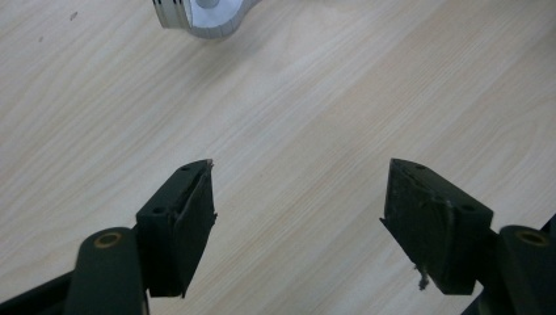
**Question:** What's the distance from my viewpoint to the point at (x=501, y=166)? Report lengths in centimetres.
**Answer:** The point at (x=501, y=166) sits about 23.5 cm away.

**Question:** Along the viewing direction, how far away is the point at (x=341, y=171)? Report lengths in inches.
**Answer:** It's about 9.1 in away.

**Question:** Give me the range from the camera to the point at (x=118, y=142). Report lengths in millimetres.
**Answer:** Maybe 227 mm.

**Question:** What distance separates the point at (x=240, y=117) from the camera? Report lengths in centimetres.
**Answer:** Around 23.3 cm.

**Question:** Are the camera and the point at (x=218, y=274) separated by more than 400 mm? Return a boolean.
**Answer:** false

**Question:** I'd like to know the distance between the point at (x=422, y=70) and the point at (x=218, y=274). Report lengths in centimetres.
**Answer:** The distance is about 23.8 cm.

